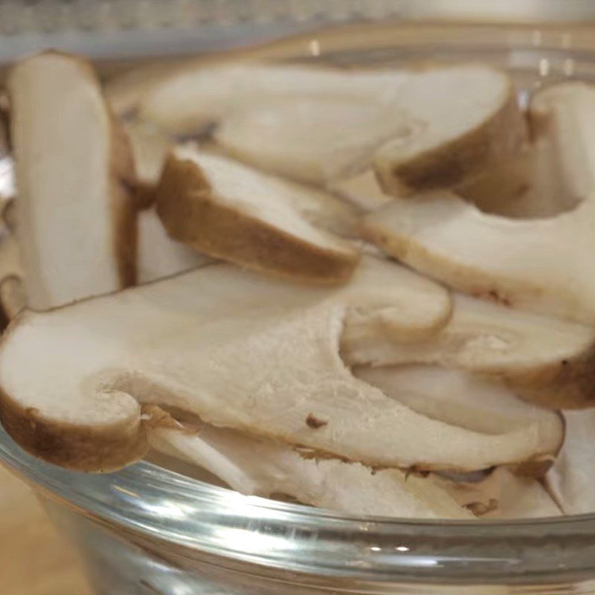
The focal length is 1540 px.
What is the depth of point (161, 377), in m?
0.217
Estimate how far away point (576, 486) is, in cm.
22.3
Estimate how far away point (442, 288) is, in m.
0.240
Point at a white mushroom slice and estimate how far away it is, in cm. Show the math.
Location: (305, 476)
Opposite edges: (149, 438), (472, 516)
Size in pixels = sqrt((472 - 149)^2 + (516 - 438)^2) = 332 px
Physical size: about 4.6 cm
Distance from the camera = focal length * physical size / size in pixels = 1540 * 4.6 / 332 = 21.3 cm
